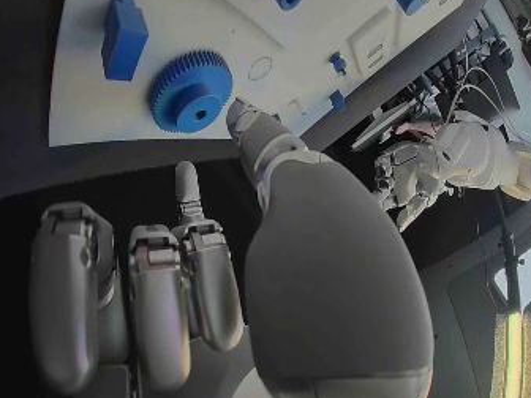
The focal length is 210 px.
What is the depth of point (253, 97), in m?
0.198
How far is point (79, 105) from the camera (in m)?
0.098
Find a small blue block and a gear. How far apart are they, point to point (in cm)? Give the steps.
Small blue block: pixel (124, 35), depth: about 6.1 cm
Gear: pixel (188, 90), depth: about 12.4 cm
Offset across the image: about 1.2 cm
Depth offset = 12.4 - 6.1 = 6.3 cm
Straight-line distance = sqrt(offset across the image^2 + depth offset^2) = sqrt(1.2^2 + 6.3^2) = 6.4 cm
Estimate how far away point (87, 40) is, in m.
0.072
